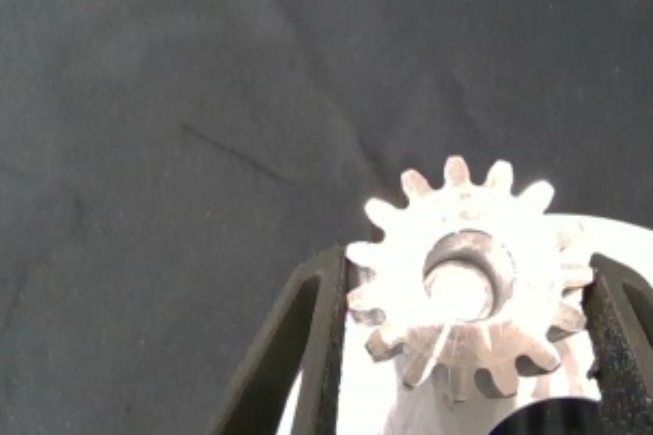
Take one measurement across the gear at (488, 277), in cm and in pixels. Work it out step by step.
Actual size ≈ 3.7 cm
Opposite edges: (362, 282), (592, 273)
Size in the image = √((592 − 362)² + (282 − 273)²) = 230 px
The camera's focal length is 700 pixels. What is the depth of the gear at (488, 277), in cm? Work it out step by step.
Distance from the camera = focal length × actual size ÷ size in the image = 700 × 3.7 ÷ 230 = 11.3 cm
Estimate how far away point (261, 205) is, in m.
0.174
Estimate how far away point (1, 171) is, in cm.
17.1
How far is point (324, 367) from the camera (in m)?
0.093
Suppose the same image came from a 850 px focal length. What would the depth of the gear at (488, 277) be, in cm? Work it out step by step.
Distance from the camera = focal length × actual size ÷ size in the image = 850 × 3.7 ÷ 230 = 13.7 cm
